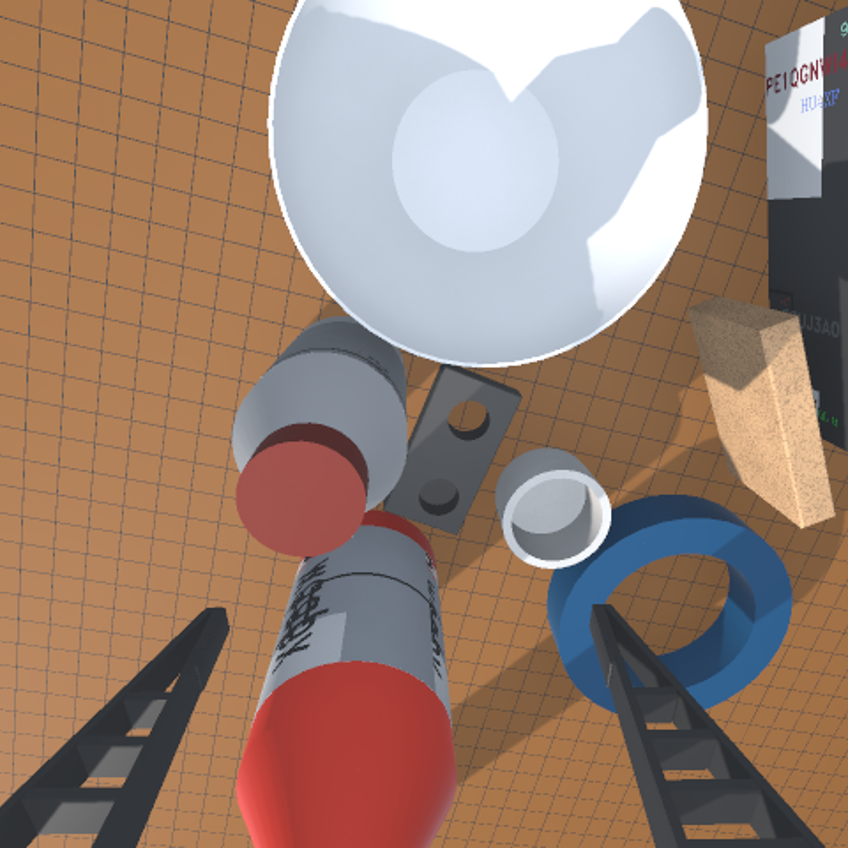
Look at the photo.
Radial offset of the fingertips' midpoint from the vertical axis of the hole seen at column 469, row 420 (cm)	2.6
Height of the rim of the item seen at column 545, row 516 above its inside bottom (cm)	2.3
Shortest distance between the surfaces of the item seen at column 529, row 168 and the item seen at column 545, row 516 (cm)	5.7
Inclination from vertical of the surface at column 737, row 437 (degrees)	0
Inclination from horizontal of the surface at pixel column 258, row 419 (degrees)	63
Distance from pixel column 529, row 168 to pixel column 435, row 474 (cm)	12.7
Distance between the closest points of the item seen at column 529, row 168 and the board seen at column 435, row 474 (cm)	2.8
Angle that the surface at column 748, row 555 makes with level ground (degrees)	0
